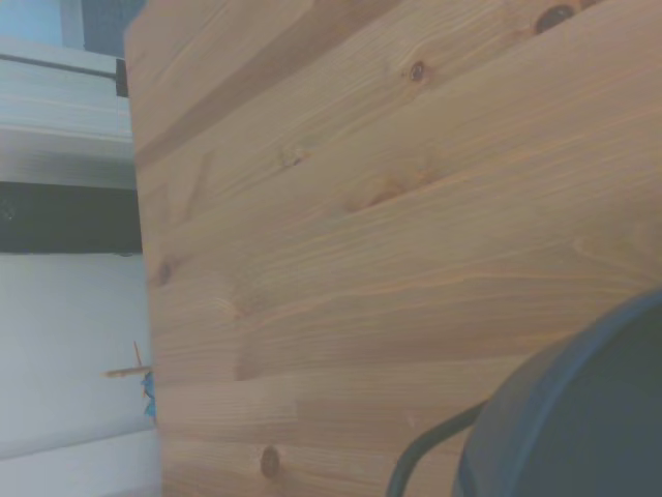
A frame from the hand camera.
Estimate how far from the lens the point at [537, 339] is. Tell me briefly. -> The point at [537, 339] sits 285 mm from the camera.
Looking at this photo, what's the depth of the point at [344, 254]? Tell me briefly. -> From where the picture was taken, the point at [344, 254] is about 388 mm away.
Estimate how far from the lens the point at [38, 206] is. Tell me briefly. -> In this image, the depth of the point at [38, 206] is roughly 1724 mm.
